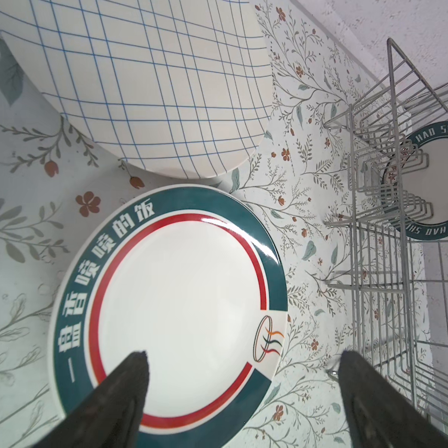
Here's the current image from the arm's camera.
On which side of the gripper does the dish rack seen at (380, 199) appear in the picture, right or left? Right
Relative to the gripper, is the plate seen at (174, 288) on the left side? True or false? True
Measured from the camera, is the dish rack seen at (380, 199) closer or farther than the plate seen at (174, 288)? Farther
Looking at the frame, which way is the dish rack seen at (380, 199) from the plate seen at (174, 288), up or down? Up
